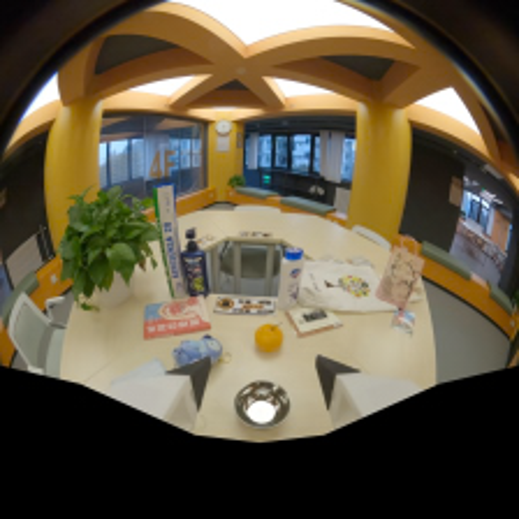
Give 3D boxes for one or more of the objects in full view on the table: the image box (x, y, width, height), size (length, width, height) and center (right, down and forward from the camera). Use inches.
- metal bowl: [234, 380, 56, 49], [3.9, 3.5, 2.5], [0.1, 11.7, 12.8] in
- blue plush toy: [171, 336, 51, 30], [4.5, 2.0, 3.1], [-5.6, 9.0, 16.7] in
- orange fruit: [255, 324, 28, 28], [2.4, 1.7, 2.6], [0.8, 8.2, 19.3] in
- red and blue book: [144, 297, 67, 41], [8.2, 5.3, 0.6], [-10.3, 7.1, 22.4] in

